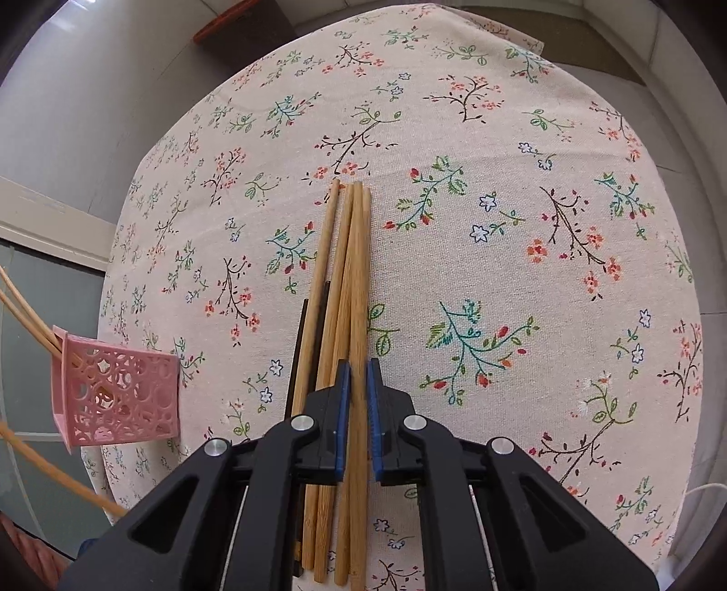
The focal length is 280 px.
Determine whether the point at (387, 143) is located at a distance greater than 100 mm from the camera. Yes
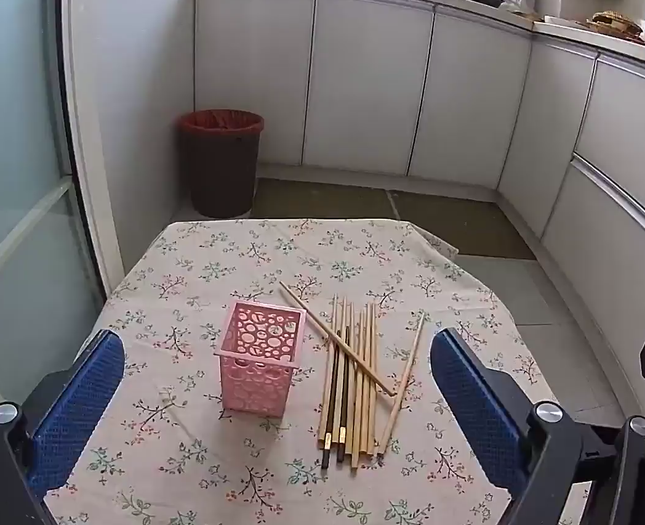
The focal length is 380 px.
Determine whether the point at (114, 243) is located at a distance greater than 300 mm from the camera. Yes
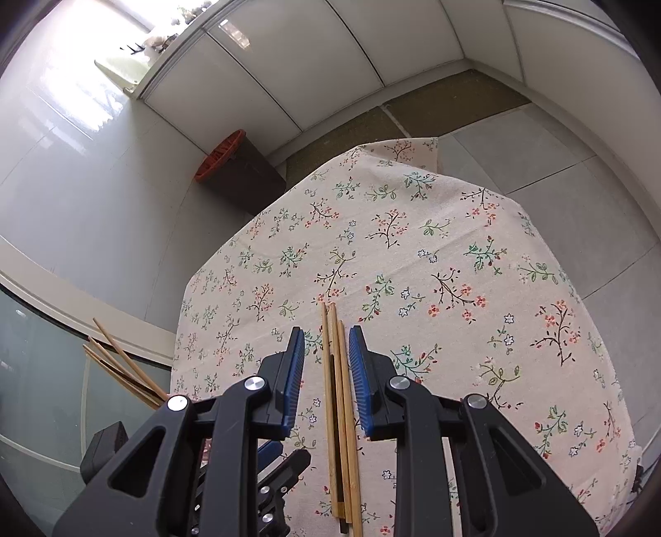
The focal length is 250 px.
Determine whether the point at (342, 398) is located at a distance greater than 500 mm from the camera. No
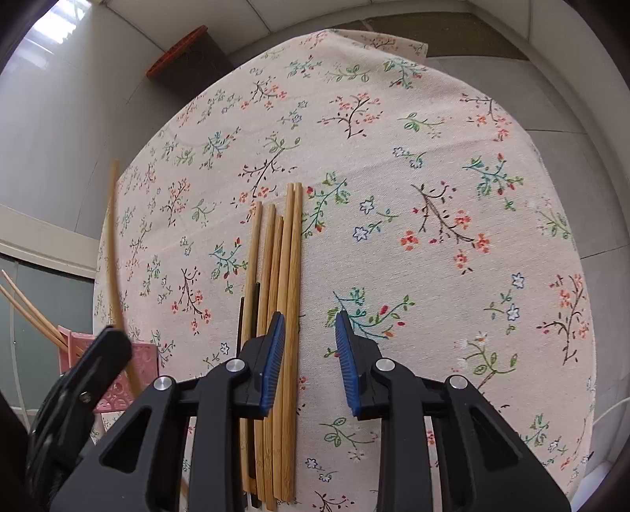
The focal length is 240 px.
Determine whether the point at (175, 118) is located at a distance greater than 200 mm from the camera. Yes
